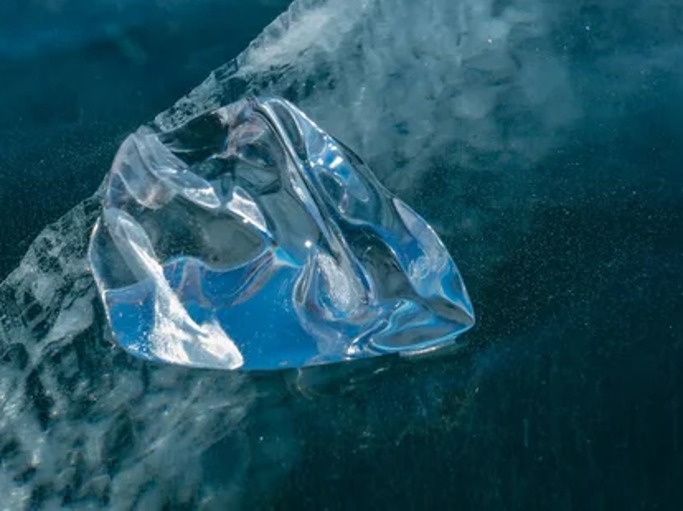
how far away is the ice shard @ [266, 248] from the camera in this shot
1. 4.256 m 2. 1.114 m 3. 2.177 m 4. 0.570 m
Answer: 2.
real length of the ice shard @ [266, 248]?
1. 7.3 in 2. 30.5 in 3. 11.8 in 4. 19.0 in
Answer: 3.
